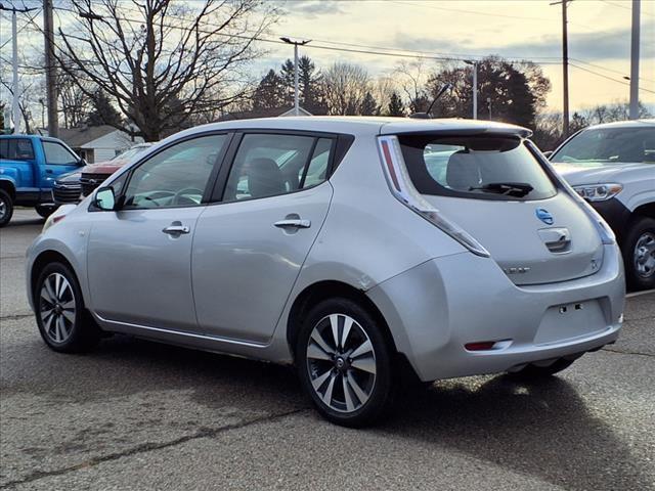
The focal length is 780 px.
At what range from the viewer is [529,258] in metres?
3.97

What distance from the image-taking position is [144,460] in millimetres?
3725

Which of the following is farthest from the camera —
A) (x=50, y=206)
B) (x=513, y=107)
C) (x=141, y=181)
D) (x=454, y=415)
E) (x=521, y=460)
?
(x=513, y=107)

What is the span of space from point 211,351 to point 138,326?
674 mm

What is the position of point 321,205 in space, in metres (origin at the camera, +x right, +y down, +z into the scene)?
(-0.03, -0.22, 4.25)

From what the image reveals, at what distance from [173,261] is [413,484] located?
7.30ft

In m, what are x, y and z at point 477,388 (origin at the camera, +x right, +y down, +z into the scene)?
(0.93, 0.88, 4.84)

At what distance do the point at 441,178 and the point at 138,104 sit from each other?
25.3 metres

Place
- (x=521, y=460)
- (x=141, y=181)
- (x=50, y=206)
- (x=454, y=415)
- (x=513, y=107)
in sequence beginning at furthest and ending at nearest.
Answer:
(x=513, y=107)
(x=50, y=206)
(x=141, y=181)
(x=454, y=415)
(x=521, y=460)

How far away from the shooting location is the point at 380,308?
3889mm

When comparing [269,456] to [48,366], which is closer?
[269,456]

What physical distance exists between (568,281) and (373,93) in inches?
2908

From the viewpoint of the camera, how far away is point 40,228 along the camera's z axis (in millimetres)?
17188

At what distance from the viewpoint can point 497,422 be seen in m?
4.20

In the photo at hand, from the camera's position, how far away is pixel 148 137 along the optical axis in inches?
1104

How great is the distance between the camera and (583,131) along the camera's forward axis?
997 cm

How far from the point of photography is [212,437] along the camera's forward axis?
4.03 meters

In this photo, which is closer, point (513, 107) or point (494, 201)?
point (494, 201)

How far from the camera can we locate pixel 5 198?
17.3 m

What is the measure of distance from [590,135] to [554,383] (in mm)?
5679

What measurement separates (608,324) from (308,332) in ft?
5.41

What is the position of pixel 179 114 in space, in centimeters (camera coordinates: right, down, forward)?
(-549, -488, 2902)

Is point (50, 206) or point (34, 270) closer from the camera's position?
point (34, 270)
